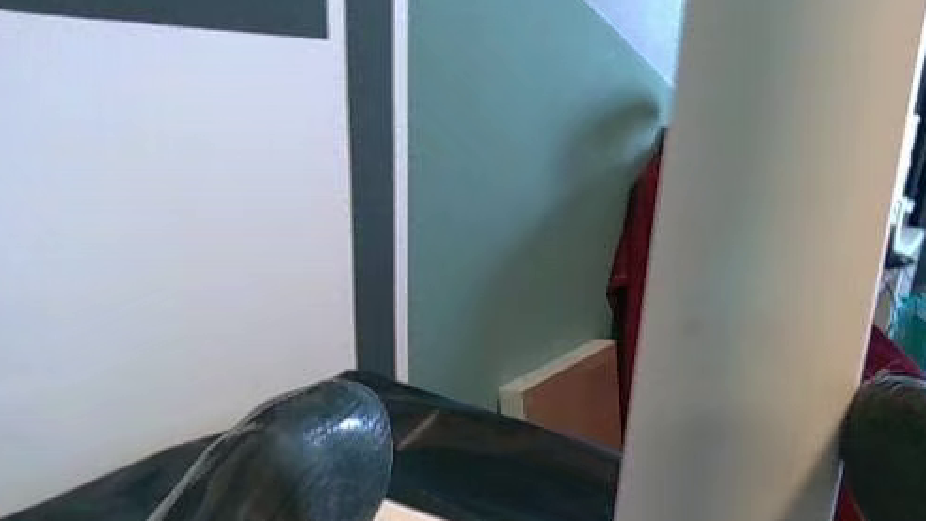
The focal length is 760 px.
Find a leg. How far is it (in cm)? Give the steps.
Position in the image: (750, 371)
Opposite edges: (638, 352), (856, 381)
Span in pixels = √((856 − 638)² + (381 − 352)²) = 220 px
Actual span ≈ 2.7 cm
Depth = focal length × actual span / span in pixels = 760 × 2.7 / 220 = 9.3 cm
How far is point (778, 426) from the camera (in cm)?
9.2
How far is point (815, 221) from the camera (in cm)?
8.8
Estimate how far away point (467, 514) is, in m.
0.591
